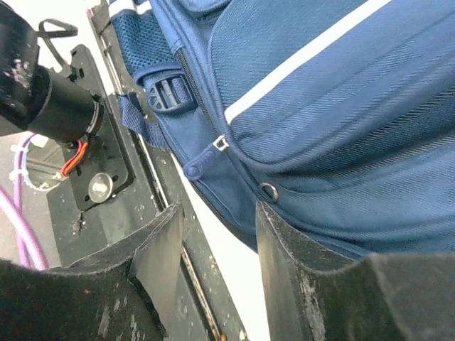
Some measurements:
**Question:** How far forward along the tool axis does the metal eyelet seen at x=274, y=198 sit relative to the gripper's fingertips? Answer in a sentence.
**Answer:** The gripper's remaining advance to be level with the metal eyelet seen at x=274, y=198 is 0.9 cm.

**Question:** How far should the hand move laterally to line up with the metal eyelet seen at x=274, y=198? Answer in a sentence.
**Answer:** The side-to-side move that centers the gripper on the metal eyelet seen at x=274, y=198 is 3.1 cm to the right.

